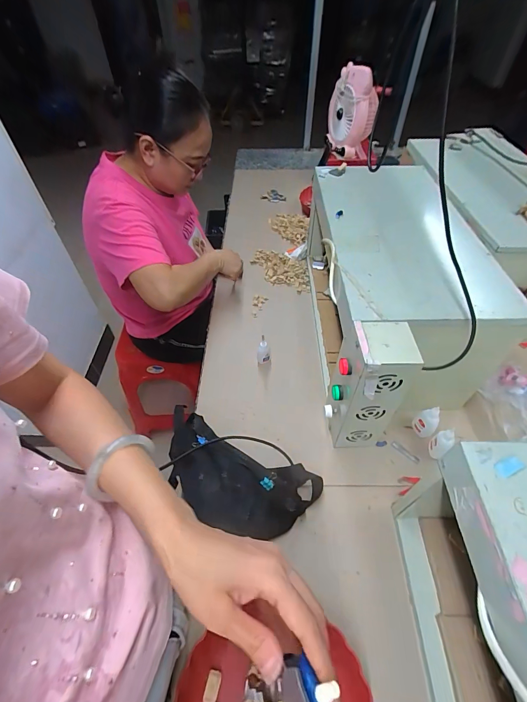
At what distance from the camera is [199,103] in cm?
79.4

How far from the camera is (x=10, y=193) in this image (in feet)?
4.67

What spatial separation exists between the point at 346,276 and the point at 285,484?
0.39 metres

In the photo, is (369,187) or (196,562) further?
(369,187)

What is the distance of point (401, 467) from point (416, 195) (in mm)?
796

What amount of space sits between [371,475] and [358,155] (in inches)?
57.50

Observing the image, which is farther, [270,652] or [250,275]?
[250,275]

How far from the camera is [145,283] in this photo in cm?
70.0

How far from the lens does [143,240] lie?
714 mm

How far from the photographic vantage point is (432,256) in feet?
1.98

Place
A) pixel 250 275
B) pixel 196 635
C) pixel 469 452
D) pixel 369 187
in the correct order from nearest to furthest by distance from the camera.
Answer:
pixel 469 452 < pixel 196 635 < pixel 369 187 < pixel 250 275

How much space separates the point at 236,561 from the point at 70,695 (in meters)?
0.15

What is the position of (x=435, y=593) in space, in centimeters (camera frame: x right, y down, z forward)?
(26.7, 37.6, 50.6)

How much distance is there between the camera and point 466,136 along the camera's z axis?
41.25 inches

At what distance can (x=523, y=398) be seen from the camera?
0.72m

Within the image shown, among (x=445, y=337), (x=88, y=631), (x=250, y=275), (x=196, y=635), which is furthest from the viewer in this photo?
(x=250, y=275)

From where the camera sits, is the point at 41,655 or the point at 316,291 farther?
the point at 316,291

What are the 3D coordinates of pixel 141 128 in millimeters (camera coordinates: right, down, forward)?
(-293, -532, 777)

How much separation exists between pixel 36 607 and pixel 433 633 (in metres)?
0.54

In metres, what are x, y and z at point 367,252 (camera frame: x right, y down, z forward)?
(0.204, -0.194, 0.642)

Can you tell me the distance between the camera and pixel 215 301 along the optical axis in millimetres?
961

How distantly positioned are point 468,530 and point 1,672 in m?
0.42

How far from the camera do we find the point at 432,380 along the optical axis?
70.2cm
